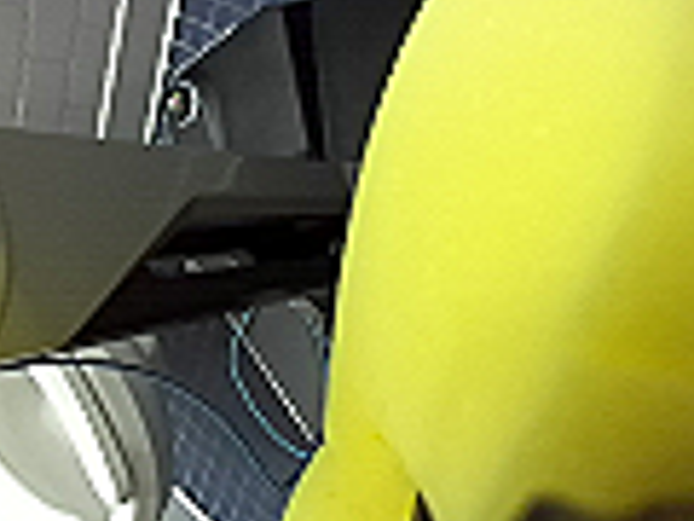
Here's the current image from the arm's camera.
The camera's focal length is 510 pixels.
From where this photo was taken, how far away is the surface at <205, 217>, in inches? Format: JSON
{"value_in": 9.1}
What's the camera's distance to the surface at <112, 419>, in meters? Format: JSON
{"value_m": 0.638}
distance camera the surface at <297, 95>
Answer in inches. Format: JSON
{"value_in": 22.1}
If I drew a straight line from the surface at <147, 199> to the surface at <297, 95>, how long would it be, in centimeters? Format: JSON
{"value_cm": 39.4}
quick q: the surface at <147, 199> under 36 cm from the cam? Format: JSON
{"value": true}
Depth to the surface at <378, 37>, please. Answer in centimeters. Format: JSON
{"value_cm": 53.5}
